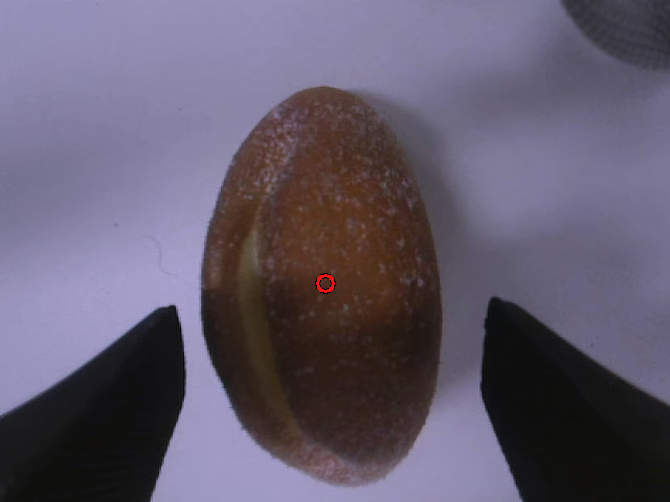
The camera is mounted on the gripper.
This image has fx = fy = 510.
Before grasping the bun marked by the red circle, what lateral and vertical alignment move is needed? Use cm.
Left: 0.1 centimeters, then up: 1.5 centimeters.
